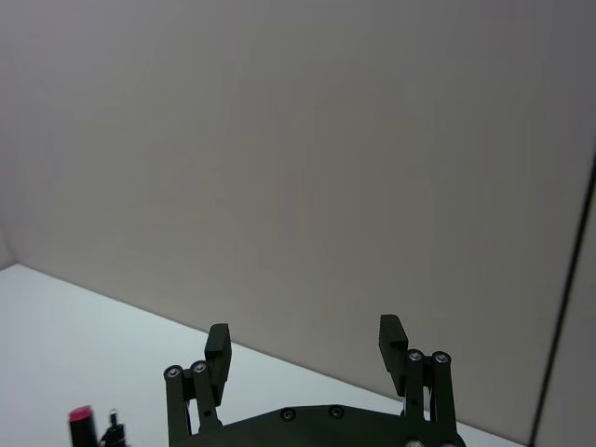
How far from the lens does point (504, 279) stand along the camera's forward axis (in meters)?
0.27

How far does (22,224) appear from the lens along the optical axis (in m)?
0.71

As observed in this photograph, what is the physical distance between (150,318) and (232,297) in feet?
0.63

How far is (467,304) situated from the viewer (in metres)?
0.29

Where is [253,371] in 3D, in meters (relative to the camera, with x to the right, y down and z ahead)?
(-0.053, 0.183, 0.453)

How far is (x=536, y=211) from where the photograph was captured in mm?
234

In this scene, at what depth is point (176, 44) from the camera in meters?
0.32

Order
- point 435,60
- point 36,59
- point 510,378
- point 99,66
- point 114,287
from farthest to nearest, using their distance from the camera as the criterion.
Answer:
point 114,287 > point 36,59 > point 99,66 > point 510,378 > point 435,60

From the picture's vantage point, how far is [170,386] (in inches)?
5.57

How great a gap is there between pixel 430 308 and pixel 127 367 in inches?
15.98

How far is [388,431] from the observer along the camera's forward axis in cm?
10.0

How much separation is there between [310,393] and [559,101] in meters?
0.36

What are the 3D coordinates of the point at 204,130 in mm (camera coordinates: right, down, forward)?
(-88, -89, 351)

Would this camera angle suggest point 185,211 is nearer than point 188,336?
Yes

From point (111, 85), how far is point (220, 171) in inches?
6.46

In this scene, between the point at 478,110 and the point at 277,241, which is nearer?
the point at 478,110

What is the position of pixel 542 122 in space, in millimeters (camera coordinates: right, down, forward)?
(143, -59, 212)

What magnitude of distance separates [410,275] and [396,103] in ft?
0.46

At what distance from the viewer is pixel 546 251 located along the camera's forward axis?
24.2 cm

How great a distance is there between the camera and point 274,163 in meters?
0.33

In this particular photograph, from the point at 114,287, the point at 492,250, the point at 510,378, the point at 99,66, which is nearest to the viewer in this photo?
the point at 492,250

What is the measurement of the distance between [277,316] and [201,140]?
211mm

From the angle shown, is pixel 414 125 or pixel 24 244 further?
pixel 24 244
